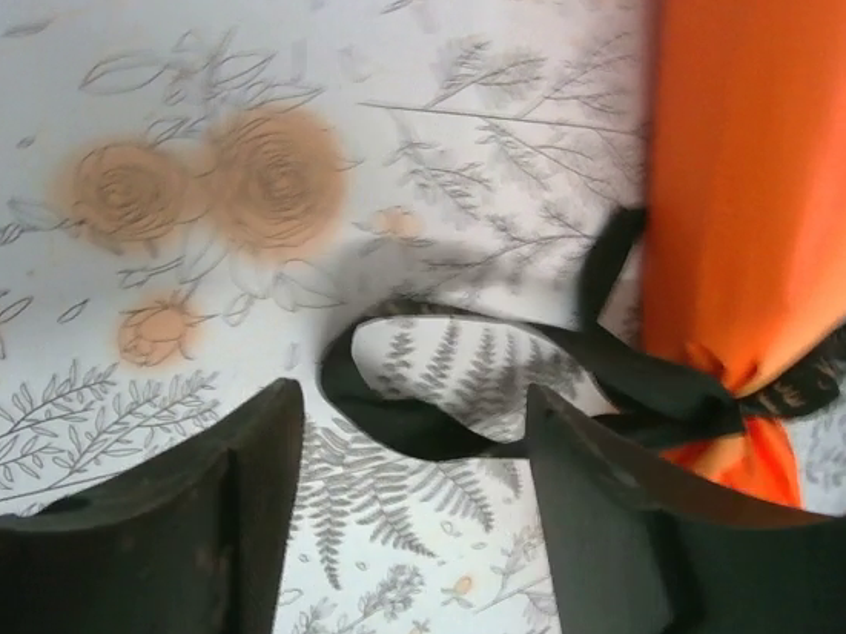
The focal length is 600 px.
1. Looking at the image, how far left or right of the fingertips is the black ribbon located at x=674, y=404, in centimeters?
Right by 10.9 cm.
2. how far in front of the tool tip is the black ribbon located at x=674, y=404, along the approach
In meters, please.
0.052 m.
